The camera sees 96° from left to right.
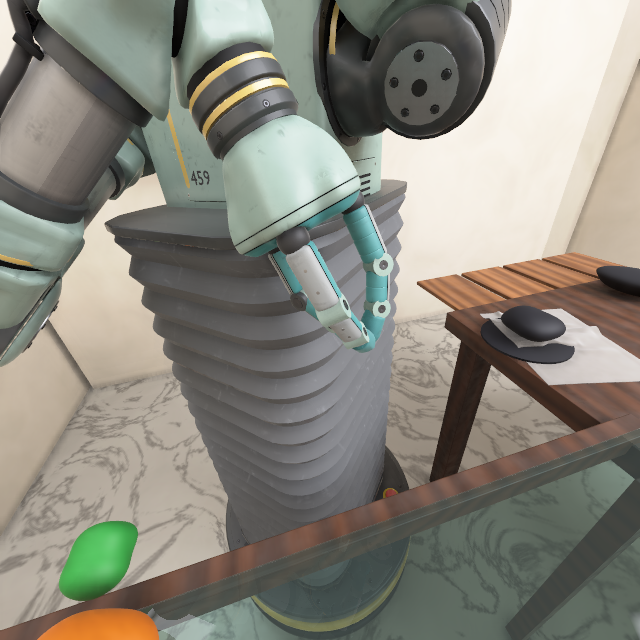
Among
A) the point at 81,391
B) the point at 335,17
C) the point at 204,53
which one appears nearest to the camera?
the point at 204,53

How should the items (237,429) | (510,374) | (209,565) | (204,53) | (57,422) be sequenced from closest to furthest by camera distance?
(204,53) → (209,565) → (237,429) → (510,374) → (57,422)

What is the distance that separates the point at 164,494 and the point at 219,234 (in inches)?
50.30

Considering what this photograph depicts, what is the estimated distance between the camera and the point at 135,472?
121.7 cm

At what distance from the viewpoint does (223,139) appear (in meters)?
0.157

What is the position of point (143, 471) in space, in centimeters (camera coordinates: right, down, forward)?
(-75.4, 64.7, 121.8)

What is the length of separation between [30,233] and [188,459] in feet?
4.366

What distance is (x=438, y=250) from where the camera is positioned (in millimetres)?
1870

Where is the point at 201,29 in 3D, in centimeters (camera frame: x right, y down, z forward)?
(-5.5, -13.5, 13.2)

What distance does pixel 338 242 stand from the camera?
11.48 inches

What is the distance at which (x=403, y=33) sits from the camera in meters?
0.204

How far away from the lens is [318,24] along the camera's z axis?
0.226 meters

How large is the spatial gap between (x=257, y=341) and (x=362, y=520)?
0.256 m

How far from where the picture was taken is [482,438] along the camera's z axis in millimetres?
1244

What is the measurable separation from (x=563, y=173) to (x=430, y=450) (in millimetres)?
1967

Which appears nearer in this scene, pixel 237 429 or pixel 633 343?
pixel 237 429

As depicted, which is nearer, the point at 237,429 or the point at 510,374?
the point at 237,429

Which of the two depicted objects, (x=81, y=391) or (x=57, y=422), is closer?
(x=57, y=422)

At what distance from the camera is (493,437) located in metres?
1.245

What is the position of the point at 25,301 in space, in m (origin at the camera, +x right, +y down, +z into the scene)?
(-0.203, -0.013, 0.197)

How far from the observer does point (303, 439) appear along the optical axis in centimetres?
38.5

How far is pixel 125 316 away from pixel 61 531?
940 millimetres

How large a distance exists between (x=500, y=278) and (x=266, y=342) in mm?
957
